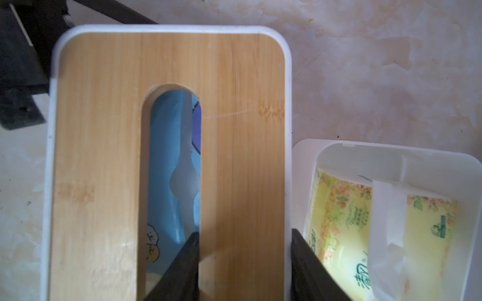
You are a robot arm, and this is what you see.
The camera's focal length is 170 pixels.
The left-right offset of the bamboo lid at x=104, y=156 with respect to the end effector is 7 cm left.
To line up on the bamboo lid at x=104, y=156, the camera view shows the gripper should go up.
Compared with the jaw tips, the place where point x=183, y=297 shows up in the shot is lower.
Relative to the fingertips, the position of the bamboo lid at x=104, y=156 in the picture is higher.
